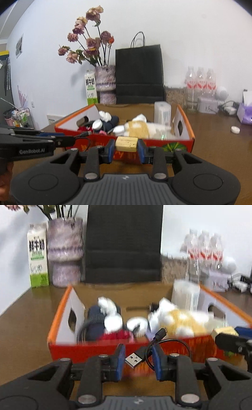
As the crow flies, the black bag @ x=124, y=238 to the vase @ x=65, y=250 is 20.4 cm.
The spot at x=133, y=307 sits 45.3 cm from the camera.
By my estimate, the black bag @ x=124, y=238 is 56.5 cm from the camera.
The camera sees the vase @ x=65, y=250 at a depth of 55.0 cm.
The image puts the red box @ x=93, y=349 at a depth of 20.6 cm.
From where the picture was taken, the spot at x=159, y=295 is about 45.0 cm away.
The spot at x=99, y=290 lies at a distance from the spot at x=133, y=307 of about 10.0 cm.
